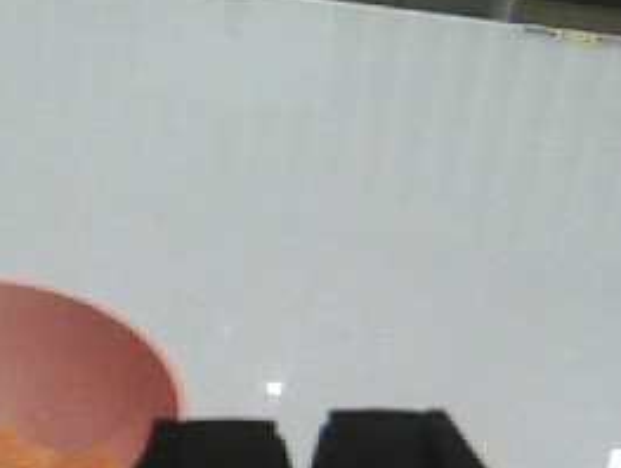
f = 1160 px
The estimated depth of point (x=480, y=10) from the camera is 125cm.
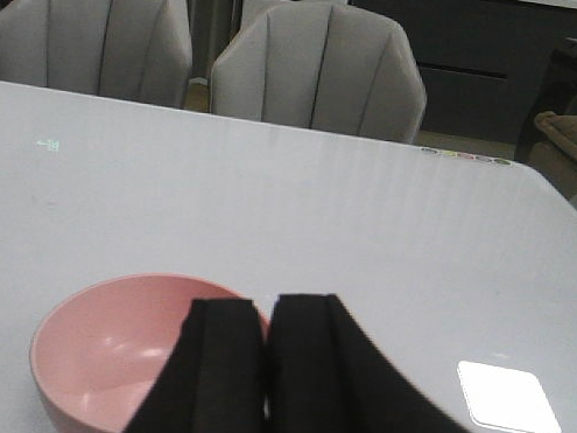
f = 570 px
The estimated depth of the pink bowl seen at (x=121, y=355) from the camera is 37cm.
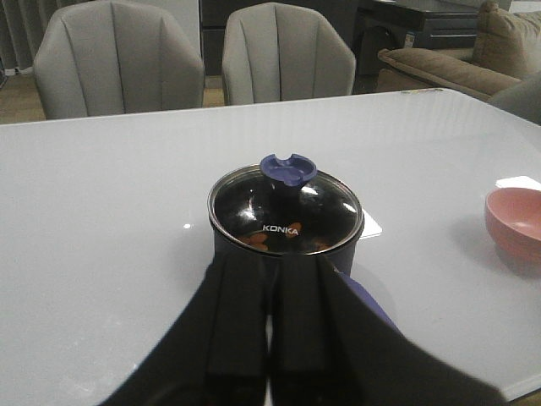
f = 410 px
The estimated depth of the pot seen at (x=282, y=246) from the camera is 40cm.
